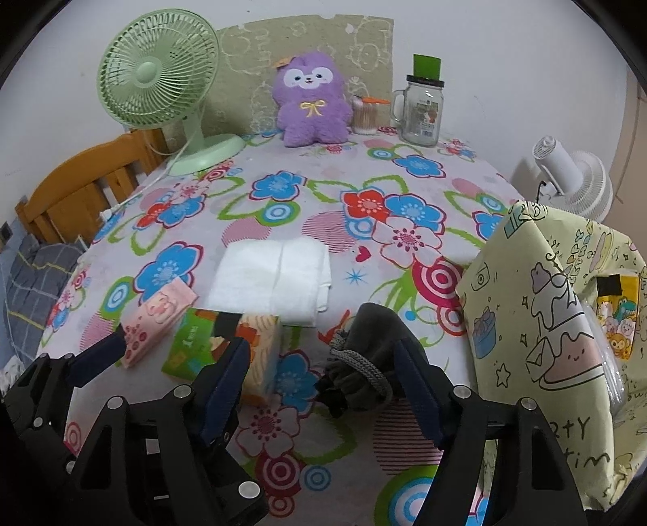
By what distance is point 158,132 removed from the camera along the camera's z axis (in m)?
0.44

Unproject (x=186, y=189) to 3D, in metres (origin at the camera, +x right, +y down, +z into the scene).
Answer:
(-0.213, -0.138, 0.333)

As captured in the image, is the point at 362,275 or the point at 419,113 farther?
the point at 419,113

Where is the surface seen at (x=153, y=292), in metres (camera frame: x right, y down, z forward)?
(-0.162, 0.014, 0.200)

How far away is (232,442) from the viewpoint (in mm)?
120

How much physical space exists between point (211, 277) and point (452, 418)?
0.680 feet

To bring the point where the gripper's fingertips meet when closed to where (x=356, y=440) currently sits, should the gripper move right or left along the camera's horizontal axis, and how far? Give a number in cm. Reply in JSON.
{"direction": "right", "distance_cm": 1.9}

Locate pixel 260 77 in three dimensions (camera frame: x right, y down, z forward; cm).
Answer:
(-13.3, -43.2, 39.9)

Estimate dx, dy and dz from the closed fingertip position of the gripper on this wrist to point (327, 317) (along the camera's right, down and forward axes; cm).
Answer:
(0.3, -0.8, 4.8)

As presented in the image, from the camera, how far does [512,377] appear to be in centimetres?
9.1

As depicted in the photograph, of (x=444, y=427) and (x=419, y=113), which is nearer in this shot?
(x=444, y=427)

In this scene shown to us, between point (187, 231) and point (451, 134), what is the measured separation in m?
0.61

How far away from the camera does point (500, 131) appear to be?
465mm

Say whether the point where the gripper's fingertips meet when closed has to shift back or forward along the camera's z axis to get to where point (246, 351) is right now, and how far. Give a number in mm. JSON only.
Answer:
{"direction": "back", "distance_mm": 22}

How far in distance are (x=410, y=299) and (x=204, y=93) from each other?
15.98 inches

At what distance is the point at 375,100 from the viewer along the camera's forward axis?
367mm

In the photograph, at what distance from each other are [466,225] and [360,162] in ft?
0.62

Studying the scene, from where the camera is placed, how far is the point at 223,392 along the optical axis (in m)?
0.08

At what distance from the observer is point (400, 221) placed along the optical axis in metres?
0.24

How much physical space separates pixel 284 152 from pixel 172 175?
22.2cm

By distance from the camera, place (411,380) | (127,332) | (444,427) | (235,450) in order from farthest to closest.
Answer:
(127,332), (235,450), (411,380), (444,427)

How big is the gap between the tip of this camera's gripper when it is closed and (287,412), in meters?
0.05

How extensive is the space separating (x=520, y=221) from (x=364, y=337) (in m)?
0.10

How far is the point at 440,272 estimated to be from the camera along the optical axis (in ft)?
0.65

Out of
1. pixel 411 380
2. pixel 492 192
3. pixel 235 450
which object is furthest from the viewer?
pixel 492 192

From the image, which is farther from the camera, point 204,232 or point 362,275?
point 204,232

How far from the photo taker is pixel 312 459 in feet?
0.38
